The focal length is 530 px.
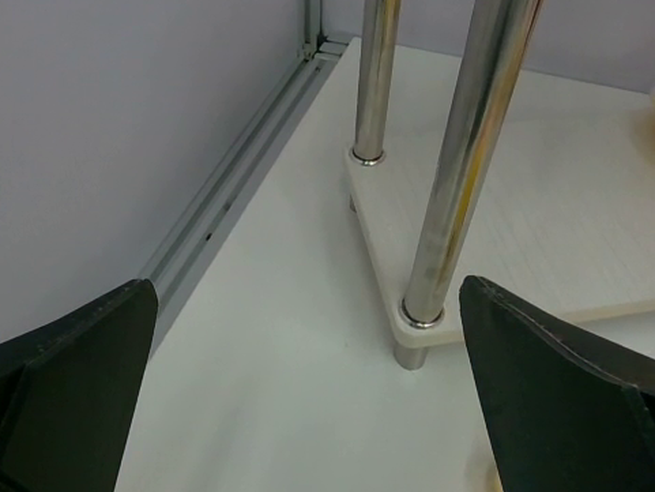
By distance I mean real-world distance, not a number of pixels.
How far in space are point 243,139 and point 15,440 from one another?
0.54 metres

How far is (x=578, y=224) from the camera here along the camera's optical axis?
411 mm

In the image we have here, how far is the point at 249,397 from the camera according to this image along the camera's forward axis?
0.39 meters

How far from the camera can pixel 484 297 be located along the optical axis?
0.13m

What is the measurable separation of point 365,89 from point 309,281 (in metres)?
0.16

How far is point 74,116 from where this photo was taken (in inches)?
14.19

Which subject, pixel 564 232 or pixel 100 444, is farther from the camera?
pixel 564 232

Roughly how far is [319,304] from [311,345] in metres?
0.04

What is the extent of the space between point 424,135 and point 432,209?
0.21 metres

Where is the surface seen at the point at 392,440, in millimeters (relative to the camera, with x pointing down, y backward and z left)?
(132, -369, -44)

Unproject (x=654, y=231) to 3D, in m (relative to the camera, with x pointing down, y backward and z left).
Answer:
(-0.012, -0.408, -0.245)

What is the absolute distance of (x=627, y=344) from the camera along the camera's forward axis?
0.42 meters

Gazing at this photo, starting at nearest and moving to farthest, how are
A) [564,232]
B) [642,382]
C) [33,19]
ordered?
[642,382]
[33,19]
[564,232]

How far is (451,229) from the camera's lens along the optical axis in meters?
0.28

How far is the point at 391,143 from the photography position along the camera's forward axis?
1.531ft

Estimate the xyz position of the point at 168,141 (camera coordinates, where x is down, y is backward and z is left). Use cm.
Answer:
(-9.7, -47.9, 14.7)

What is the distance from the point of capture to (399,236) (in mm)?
399

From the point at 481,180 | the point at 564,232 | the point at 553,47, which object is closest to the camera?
the point at 481,180

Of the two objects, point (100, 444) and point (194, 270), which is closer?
point (100, 444)

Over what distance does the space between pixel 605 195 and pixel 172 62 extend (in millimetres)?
377

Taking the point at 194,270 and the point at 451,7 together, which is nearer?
the point at 194,270

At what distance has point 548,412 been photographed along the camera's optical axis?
0.09 meters

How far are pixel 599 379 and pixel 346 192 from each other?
448 mm
